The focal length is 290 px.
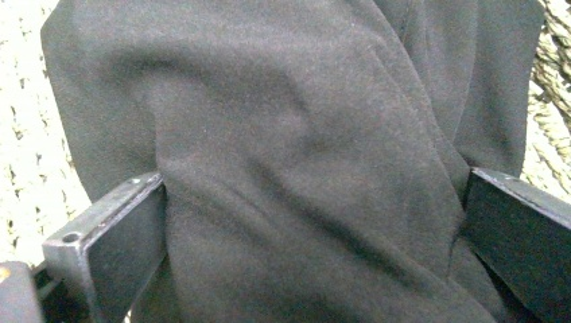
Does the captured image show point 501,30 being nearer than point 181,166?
No

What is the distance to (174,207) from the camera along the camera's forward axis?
8.6 cm

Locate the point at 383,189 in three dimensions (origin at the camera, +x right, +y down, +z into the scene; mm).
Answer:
(27, 8, 80)

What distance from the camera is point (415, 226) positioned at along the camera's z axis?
3.23 inches

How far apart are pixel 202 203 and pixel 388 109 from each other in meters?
0.058

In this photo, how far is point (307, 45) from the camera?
8.2cm

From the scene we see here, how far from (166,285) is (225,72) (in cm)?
6.4

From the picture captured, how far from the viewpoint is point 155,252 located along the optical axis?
82 millimetres

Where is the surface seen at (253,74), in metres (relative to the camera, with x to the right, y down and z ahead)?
(-0.009, -0.024, 0.081)

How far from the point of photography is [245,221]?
0.081m

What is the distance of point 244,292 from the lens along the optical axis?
0.261 ft

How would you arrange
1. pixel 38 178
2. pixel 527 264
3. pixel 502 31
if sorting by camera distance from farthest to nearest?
pixel 38 178 > pixel 502 31 > pixel 527 264

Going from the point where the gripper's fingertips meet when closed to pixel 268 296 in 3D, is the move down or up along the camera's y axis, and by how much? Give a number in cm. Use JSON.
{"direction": "down", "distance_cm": 2.9}

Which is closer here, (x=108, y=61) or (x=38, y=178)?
(x=108, y=61)

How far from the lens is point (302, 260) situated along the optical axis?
3.12 inches

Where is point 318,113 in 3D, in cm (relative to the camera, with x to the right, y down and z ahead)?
(0.9, -1.3, 7.8)

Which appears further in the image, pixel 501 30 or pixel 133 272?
pixel 501 30

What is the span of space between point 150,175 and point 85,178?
0.109 feet

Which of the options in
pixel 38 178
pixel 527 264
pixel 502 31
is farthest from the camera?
pixel 38 178

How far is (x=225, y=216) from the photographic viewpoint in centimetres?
8.2

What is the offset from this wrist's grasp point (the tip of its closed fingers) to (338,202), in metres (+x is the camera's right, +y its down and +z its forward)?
(0.005, 0.003, -0.035)

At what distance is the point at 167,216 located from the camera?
8.7cm

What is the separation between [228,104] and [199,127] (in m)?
0.010

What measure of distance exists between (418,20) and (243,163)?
0.256 ft

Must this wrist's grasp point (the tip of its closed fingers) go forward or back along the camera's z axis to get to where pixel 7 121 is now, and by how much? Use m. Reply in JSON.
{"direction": "forward", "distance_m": 0.028}

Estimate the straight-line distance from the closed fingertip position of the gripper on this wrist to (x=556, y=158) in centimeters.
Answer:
9.7
